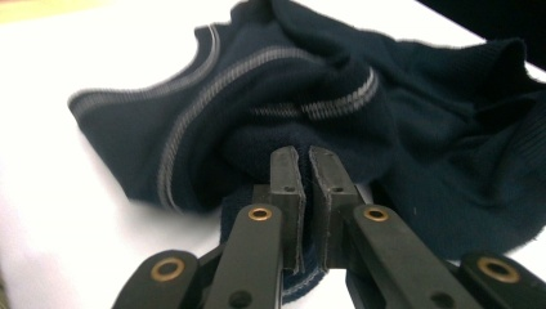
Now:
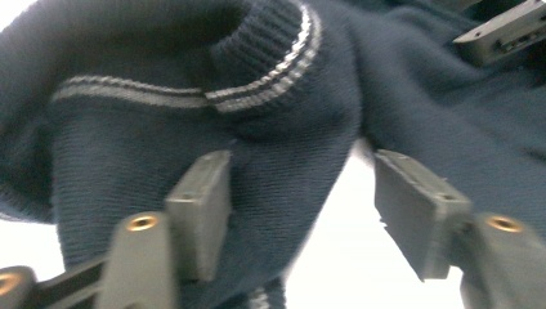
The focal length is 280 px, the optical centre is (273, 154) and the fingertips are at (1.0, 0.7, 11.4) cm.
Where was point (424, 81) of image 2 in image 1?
[410, 149]
